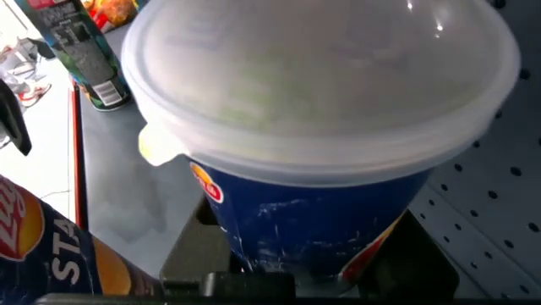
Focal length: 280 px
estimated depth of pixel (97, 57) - 0.362 m.
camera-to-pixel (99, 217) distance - 0.294 m.
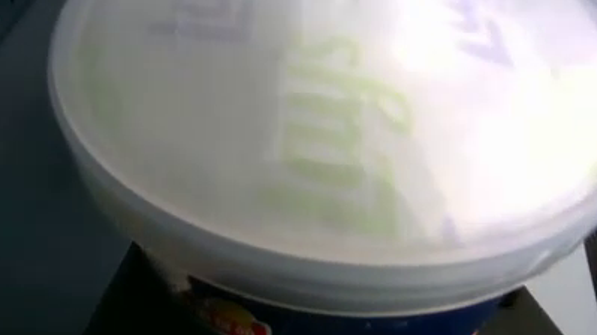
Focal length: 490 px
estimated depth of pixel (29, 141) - 0.314 m.
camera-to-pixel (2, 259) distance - 0.259 m.
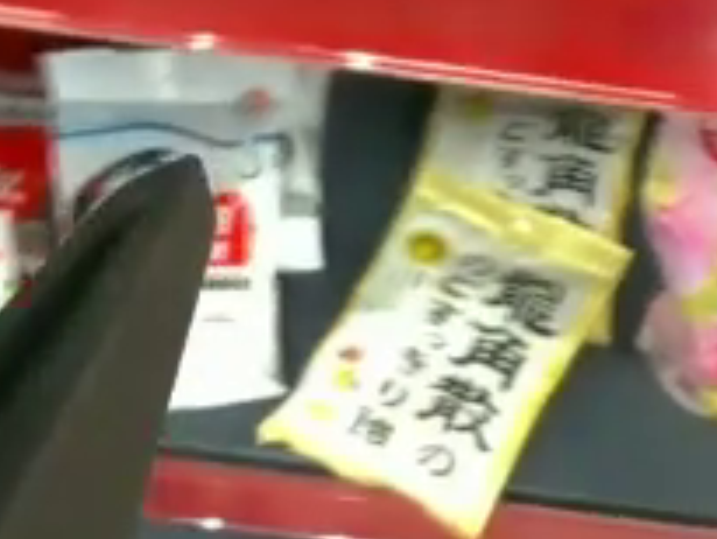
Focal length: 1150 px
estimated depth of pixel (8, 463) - 0.091 m.
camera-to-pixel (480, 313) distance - 0.658 m.
